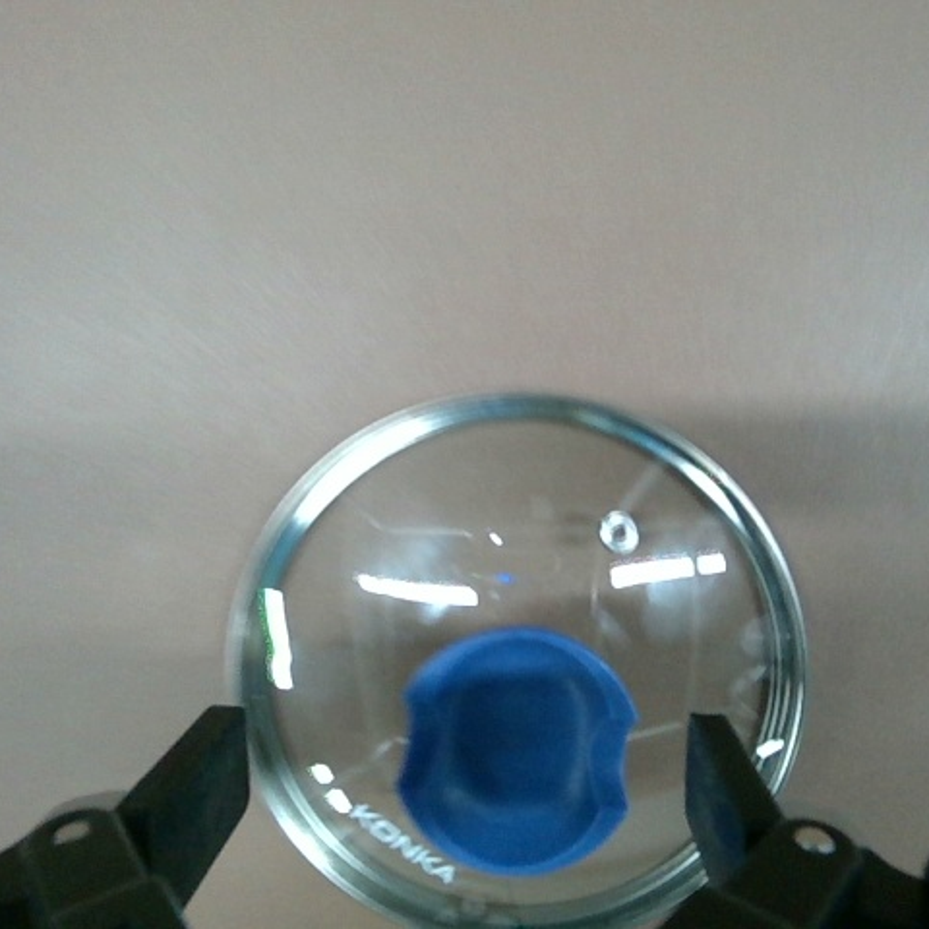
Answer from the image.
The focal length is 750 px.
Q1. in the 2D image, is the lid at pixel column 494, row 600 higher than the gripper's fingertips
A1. yes

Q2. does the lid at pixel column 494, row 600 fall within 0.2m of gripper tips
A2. yes

